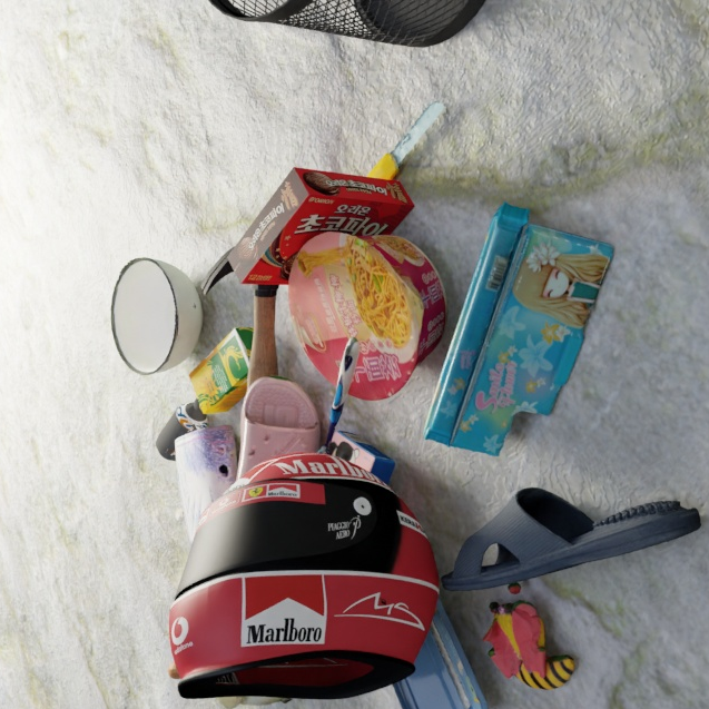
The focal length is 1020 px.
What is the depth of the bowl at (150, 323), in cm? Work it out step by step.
Opposite edges: (150, 258), (150, 374)
Physical span: about 15.4 cm
Span in the image = 374 - 258 = 116 px
Distance = focal length * physical span / span in the image = 1020 * 15.4 / 116 = 135.4 cm
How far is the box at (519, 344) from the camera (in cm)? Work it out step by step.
Opposite edges: (553, 228), (475, 452)
Physical span: about 22.4 cm
Span in the image = sqrt((553 - 475)^2 + (452 - 228)^2) = 237 px
Distance = focal length * physical span / span in the image = 1020 * 22.4 / 237 = 96.4 cm
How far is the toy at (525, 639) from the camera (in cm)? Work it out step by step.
Opposite edges: (489, 603), (557, 688)
Physical span: about 10.5 cm
Span in the image = sqrt((557 - 489)^2 + (688 - 603)^2) = 109 px
Distance = focal length * physical span / span in the image = 1020 * 10.5 / 109 = 98.3 cm
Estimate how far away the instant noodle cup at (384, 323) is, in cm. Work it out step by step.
Opposite edges: (366, 236), (366, 400)
Physical span: about 16.9 cm
Span in the image = 400 - 236 = 164 px
Distance = focal length * physical span / span in the image = 1020 * 16.9 / 164 = 105.1 cm
